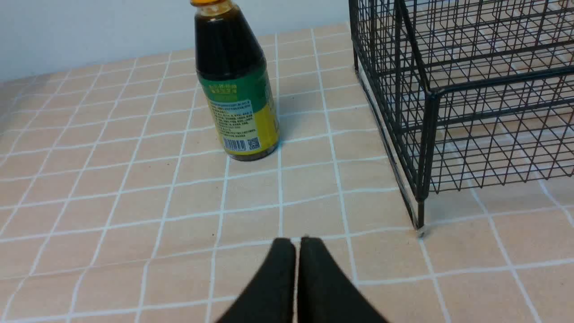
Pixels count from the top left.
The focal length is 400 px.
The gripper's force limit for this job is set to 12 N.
Prompt: Say the depth of the squat bottle at pixel (236,85). Round it. Use a full sentence.
Response: The z-distance from the camera to the squat bottle at pixel (236,85) is 0.31m.

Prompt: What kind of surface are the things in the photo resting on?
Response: A beige tiled surface

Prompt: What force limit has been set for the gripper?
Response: 12 N

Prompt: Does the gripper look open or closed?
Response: The gripper looks closed, with its dark fingers together at the bottom of the view.

Prompt: I'm wondering how far the squat bottle at pixel (236,85) is from pixel (273,178). Round it. Use a full sentence.
Response: Between pixel (273,178) and the squat bottle at pixel (236,85), the distance is 0.09m.

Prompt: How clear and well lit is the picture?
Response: The picture is evenly lit and clear enough to make things out, though fine details are a little soft.

